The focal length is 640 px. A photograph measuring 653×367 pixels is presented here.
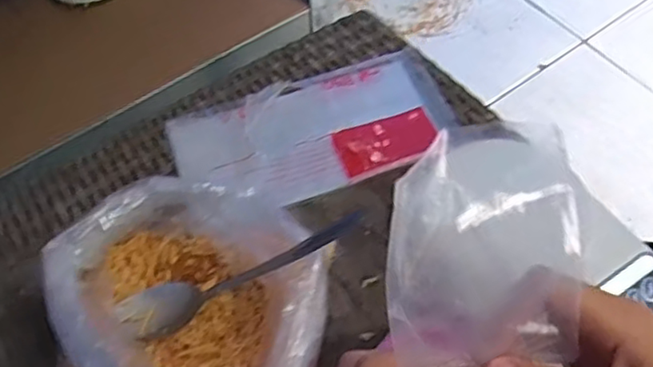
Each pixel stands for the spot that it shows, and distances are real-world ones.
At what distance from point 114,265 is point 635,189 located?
33.13 inches

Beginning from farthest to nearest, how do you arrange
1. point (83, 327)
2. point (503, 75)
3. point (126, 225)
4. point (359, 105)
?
1. point (503, 75)
2. point (359, 105)
3. point (126, 225)
4. point (83, 327)

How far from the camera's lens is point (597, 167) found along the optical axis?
1001mm

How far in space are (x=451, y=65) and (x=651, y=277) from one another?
80.1cm

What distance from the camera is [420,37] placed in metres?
1.158

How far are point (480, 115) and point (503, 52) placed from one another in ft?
2.293

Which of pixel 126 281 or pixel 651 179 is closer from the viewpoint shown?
pixel 126 281

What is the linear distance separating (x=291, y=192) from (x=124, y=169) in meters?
0.137

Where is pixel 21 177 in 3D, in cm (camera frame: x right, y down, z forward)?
(-33.8, -0.7, 70.6)

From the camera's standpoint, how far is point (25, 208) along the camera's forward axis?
1.597 feet

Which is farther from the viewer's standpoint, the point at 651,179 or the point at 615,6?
the point at 615,6

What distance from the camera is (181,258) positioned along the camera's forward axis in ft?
1.325

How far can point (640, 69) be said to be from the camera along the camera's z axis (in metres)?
1.173

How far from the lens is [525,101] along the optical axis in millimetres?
1069

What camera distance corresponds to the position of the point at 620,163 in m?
1.010

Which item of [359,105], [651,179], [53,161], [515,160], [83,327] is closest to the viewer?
[83,327]

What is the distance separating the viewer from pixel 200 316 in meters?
0.392

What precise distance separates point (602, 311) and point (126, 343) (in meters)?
0.221

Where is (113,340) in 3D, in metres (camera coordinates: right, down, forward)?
(-0.106, 0.078, 0.316)

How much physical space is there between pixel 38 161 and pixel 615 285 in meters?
0.603

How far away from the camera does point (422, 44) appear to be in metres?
1.151

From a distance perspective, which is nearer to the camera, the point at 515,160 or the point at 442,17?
the point at 515,160

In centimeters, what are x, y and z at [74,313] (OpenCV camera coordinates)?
(-13.0, 6.7, 32.9)
